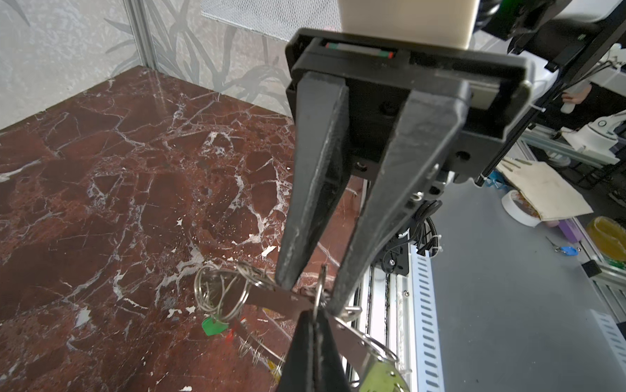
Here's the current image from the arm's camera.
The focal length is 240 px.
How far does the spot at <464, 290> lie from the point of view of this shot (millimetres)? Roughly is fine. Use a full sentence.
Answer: The estimated depth of the spot at <464, 290> from the camera is 435 millimeters.
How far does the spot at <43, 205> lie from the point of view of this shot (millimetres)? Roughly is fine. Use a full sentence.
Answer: The estimated depth of the spot at <43, 205> from the camera is 374 millimeters.
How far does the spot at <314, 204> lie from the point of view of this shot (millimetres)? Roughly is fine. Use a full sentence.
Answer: The estimated depth of the spot at <314, 204> from the camera is 98 millimeters.
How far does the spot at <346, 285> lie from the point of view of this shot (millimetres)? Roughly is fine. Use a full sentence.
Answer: The estimated depth of the spot at <346, 285> from the camera is 87 millimeters.
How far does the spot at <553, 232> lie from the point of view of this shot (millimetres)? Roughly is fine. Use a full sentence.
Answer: The estimated depth of the spot at <553, 232> from the camera is 591 millimeters.
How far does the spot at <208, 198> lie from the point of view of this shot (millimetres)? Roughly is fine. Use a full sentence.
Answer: The estimated depth of the spot at <208, 198> from the camera is 447 millimeters.
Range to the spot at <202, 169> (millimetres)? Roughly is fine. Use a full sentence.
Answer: The range from the camera to the spot at <202, 169> is 488 millimeters.
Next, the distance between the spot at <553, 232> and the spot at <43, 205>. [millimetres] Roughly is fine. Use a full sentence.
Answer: In the real scene, the spot at <553, 232> and the spot at <43, 205> are separated by 1054 millimeters, point to point.
